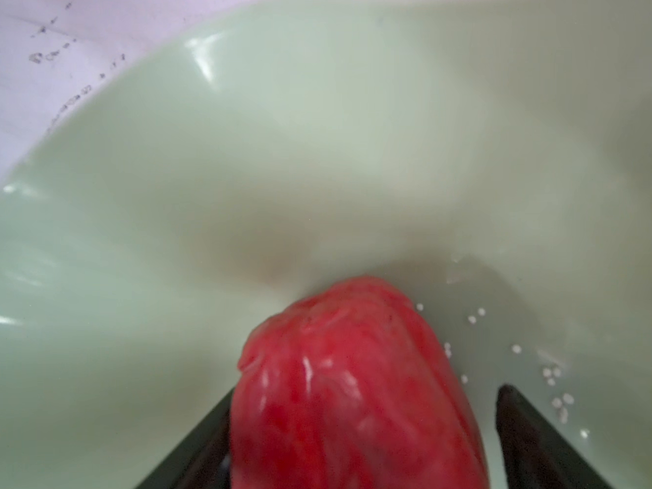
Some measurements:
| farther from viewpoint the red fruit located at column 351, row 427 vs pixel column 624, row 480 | Pixel column 624, row 480. |
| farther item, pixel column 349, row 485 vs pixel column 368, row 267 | Pixel column 368, row 267. |
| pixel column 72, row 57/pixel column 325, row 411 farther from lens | Pixel column 72, row 57. |
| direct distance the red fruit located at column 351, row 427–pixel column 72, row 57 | 0.16 m. |
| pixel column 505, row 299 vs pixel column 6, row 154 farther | Pixel column 6, row 154. |
